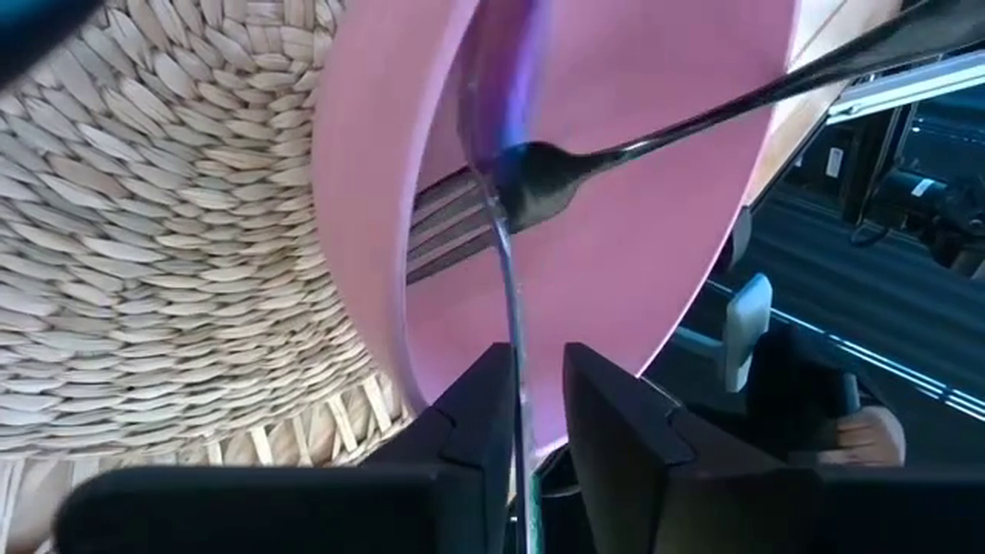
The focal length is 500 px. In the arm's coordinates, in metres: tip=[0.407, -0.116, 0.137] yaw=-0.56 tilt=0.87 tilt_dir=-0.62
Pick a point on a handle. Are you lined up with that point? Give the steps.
Handle: pixel (33, 39)
Going straight down, the gripper lands at: (328, 277)
Error right in the picture ≈ -0.056 m
Error up in the picture ≈ 0.066 m
Picture right, in the arm's axes = (cos(yaw), sin(yaw)) = (cos(-0.56), sin(-0.56)) = (0.847, -0.531)
Picture up, in the arm's axes = (-sin(yaw), cos(yaw)) = (0.531, 0.847)
Move = error right × picture right + error up × picture up = -0.056 × (0.847, -0.531) + 0.066 × (0.531, 0.847) = (-0.012, 0.086) m
New position = tip + move = (0.407, -0.116) + (-0.012, 0.086) = (0.395, -0.030) m
Distance to move = √((-0.012)² + 0.086²) = 0.087 m
Lined up (within 0.02 m)? 0.087 ≥ 0.02, so no
